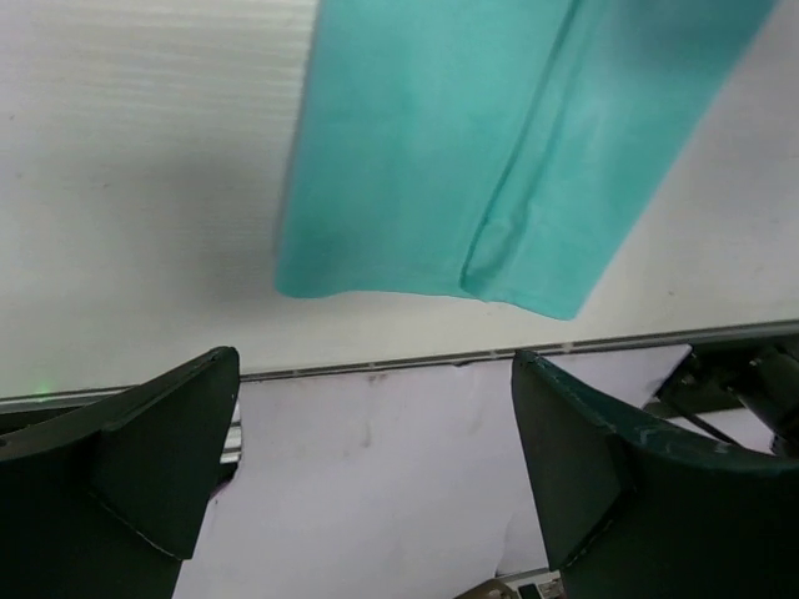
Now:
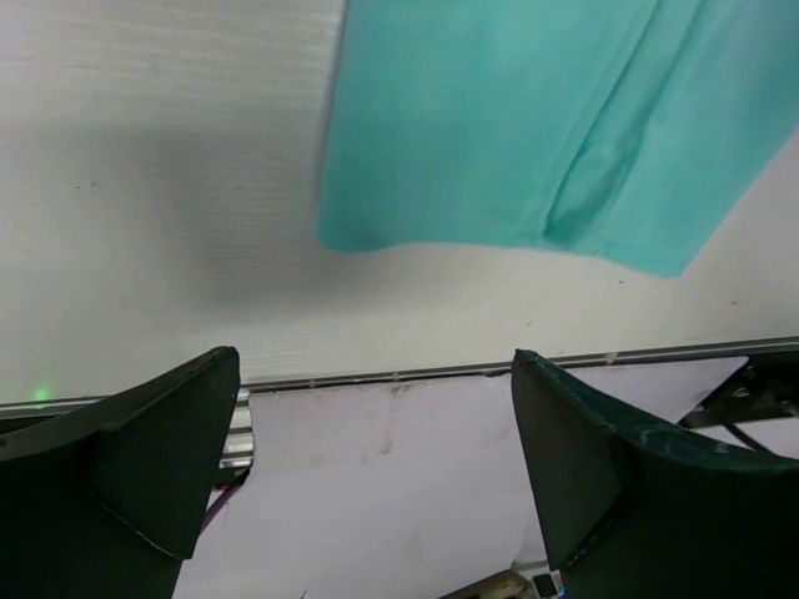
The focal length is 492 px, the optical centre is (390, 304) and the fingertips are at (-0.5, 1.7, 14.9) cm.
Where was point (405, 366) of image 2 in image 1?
[380, 357]
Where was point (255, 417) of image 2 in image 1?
[243, 409]
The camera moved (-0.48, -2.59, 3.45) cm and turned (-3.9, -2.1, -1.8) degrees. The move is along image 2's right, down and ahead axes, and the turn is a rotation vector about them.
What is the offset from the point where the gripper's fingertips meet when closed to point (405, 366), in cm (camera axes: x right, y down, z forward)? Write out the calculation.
Same point in image 1: (380, 357)
Lens distortion: small
With the camera's turn undone = (380, 357) rotated by (3.9, 2.1, 1.8) degrees = (397, 323)
Shift in y = 323 − 366 = -43 px
Pixels from centre = 323 − 304 = 19 px
Depth = (focal length × move down − pixels from centre × move ahead) / shift = (492 × (-2.59) − 19 × 3.45) / (-43) = (-1274.28 − 65.55) / (-43) = -1339.83 / (-43) = 31.2 cm
Right of the camera = (x − centre x) × depth / focal length = (405 − 390) × 31.2 / 492 = 1.0 cm
Down from the camera = (y − centre y) × depth / focal length = (366 − 304) × 31.2 / 492 = 3.9 cm
From the fingertips = (right, down, depth) − fingertips = (1.0, 3.9, 31.2) − (-0.5, 1.7, 14.9) = (1.5, 2.2, 16.3) cm
If I closed now, would that point be between the fingertips? no
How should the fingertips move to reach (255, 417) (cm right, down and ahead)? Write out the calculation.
Same point in image 1: (243, 409)
Lens distortion: small
With the camera's turn undone = (243, 409) rotated by (3.9, 2.1, 1.8) degrees = (261, 369)
Shift in y = 369 − 417 = -48 px
Pixels from centre = 369 − 304 = 65 px
Depth = (focal length × move down − pixels from centre × move ahead) / shift = (492 × (-2.59) − 65 × 3.45) / (-48) = (-1274.28 − 224.25) / (-48) = -1498.53 / (-48) = 31.2 cm
Right of the camera = (x − centre x) × depth / focal length = (255 − 390) × 31.2 / 492 = -8.6 cm
Down from the camera = (y − centre y) × depth / focal length = (417 − 304) × 31.2 / 492 = 7.2 cm
From the fingertips = (right, down, depth) − fingertips = (-8.6, 7.2, 31.2) − (-0.5, 1.7, 14.9) = (-8.1, 5.5, 16.3) cm
If I closed now, would that point be between the fingertips? no
